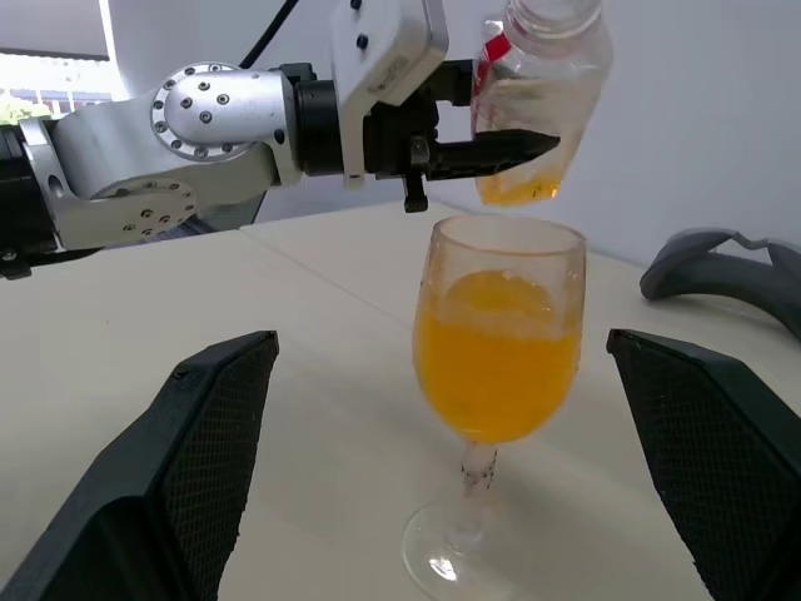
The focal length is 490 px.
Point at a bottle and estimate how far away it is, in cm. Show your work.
Pixel: (545, 88)
Edges: (472, 102), (597, 102)
Size in the image = 597 - 472 = 125 px
Real size: about 6.1 cm
Depth = focal length * real size / size in the image = 490 * 6.1 / 125 = 23.9 cm
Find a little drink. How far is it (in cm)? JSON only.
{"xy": [520, 190], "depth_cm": 28.4}
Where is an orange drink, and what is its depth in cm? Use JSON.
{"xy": [499, 363], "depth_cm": 17.7}
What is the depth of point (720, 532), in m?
0.07
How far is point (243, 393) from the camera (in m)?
0.08
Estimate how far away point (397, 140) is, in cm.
23.7
